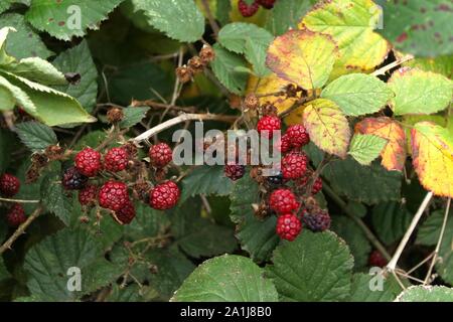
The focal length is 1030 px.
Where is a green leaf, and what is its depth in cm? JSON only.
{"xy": [227, 282], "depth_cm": 48.1}
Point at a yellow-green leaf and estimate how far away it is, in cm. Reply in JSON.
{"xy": [302, 57], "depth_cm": 49.6}
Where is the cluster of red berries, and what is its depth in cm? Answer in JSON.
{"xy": [293, 183], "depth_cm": 48.7}
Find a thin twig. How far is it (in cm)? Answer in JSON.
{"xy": [181, 120], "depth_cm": 51.4}
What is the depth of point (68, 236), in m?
0.54
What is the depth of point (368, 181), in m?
0.55
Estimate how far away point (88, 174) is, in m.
0.46
